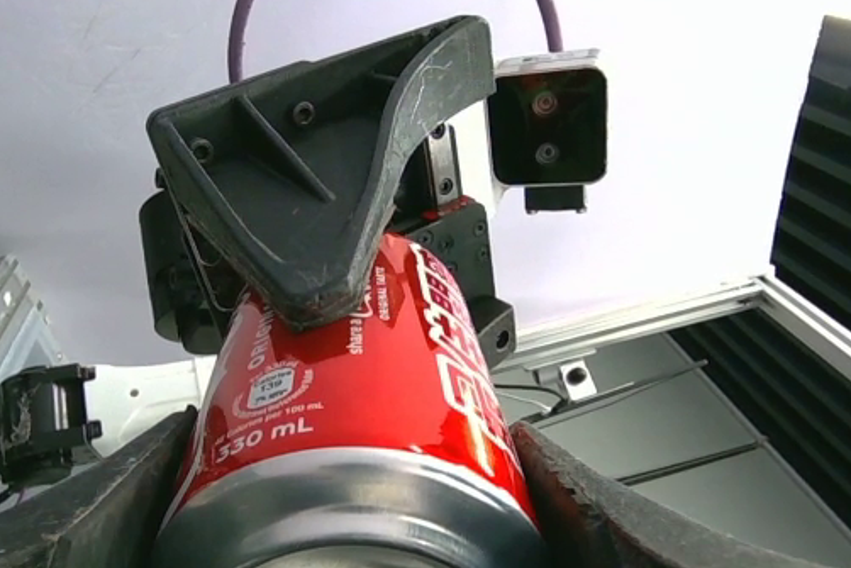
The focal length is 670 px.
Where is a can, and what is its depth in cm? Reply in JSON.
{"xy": [351, 560], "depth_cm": 9.3}
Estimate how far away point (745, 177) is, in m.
0.837
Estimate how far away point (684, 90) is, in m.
0.754
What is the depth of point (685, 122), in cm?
77.8
